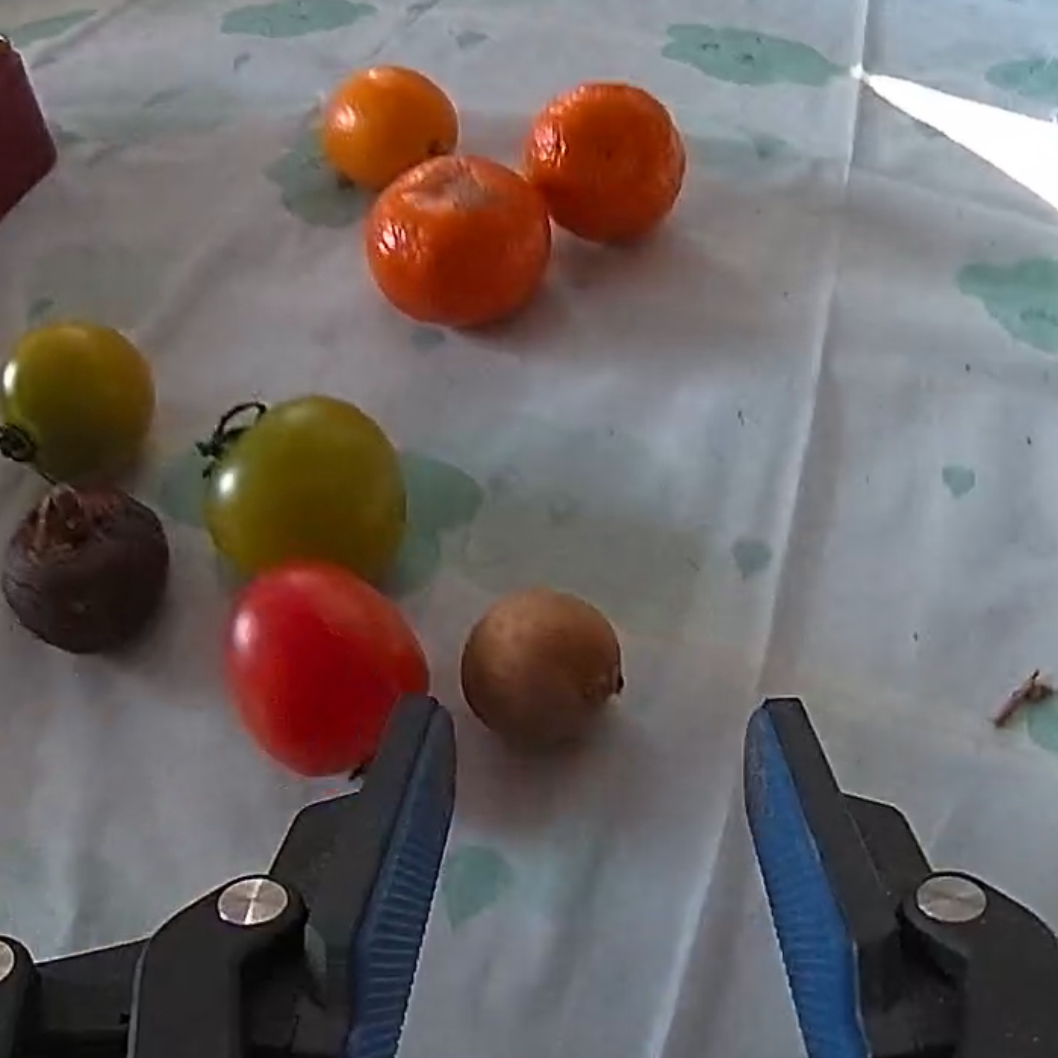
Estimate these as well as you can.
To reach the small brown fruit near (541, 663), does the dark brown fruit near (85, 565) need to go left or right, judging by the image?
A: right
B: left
A
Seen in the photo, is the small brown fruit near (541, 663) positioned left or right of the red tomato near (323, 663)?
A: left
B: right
B
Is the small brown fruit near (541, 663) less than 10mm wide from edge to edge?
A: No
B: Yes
A
